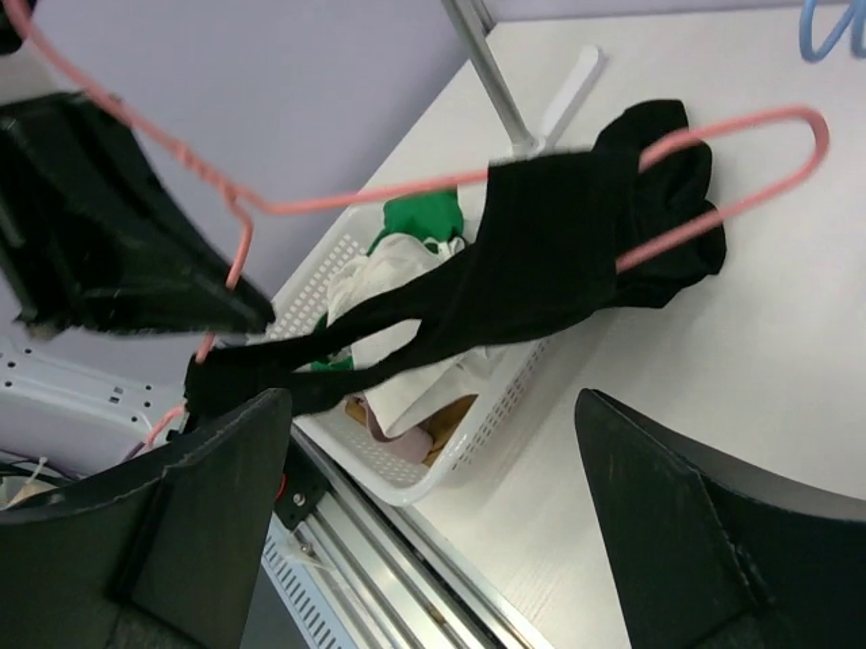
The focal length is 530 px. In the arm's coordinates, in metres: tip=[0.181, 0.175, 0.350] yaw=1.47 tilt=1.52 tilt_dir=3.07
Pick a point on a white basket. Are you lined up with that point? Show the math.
White basket: at (401, 483)
Going straight down, the gripper lands at: (673, 596)
Gap right in the picture: about -0.180 m
Gap up in the picture: about 0.091 m
Picture right, in the arm's axes = (cos(yaw), sin(yaw)) = (cos(1.47), sin(1.47)) = (0.101, 0.995)
Picture up, in the arm's axes = (-sin(yaw), cos(yaw)) = (-0.995, 0.101)
Move = gap right * picture right + gap up * picture up = -0.180 * (0.101, 0.995) + 0.091 * (-0.995, 0.101) = (-0.109, -0.170) m
Goal = tip + move = (0.181, 0.175) + (-0.109, -0.170) = (0.072, 0.005) m
Length of the move = sqrt((-0.109)^2 + (-0.170)^2) = 0.202 m
Lined up (within 0.02 m)? 0.202 >= 0.02, so no
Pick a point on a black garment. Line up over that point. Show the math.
Black garment: at (563, 212)
Going straight down, the gripper lands at: (673, 596)
Gap right in the picture: about 0.038 m (as if seen from straight overhead; perspective puts the point's pixel left of the landing spot)
Gap up in the picture: about 0.100 m
Picture right, in the arm's axes = (cos(yaw), sin(yaw)) = (cos(1.47), sin(1.47)) = (0.101, 0.995)
Picture up, in the arm's axes = (-sin(yaw), cos(yaw)) = (-0.995, 0.101)
Move = gap right * picture right + gap up * picture up = 0.038 * (0.101, 0.995) + 0.100 * (-0.995, 0.101) = (-0.096, 0.048) m
Goal = tip + move = (0.181, 0.175) + (-0.096, 0.048) = (0.085, 0.223) m
Length of the move = sqrt((-0.096)^2 + 0.048^2) = 0.107 m
Lined up already (within 0.02 m)? 0.107 >= 0.02, so no
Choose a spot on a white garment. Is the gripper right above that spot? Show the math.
White garment: at (420, 392)
Going straight down, the gripper lands at: (673, 596)
Gap right in the picture: about -0.149 m
Gap up in the picture: about 0.159 m
Picture right, in the arm's axes = (cos(yaw), sin(yaw)) = (cos(1.47), sin(1.47)) = (0.101, 0.995)
Picture up, in the arm's axes = (-sin(yaw), cos(yaw)) = (-0.995, 0.101)
Move = gap right * picture right + gap up * picture up = -0.149 * (0.101, 0.995) + 0.159 * (-0.995, 0.101) = (-0.173, -0.132) m
Goal = tip + move = (0.181, 0.175) + (-0.173, -0.132) = (0.008, 0.043) m
Length of the move = sqrt((-0.173)^2 + (-0.132)^2) = 0.218 m
Lined up (within 0.02 m)? 0.218 >= 0.02, so no
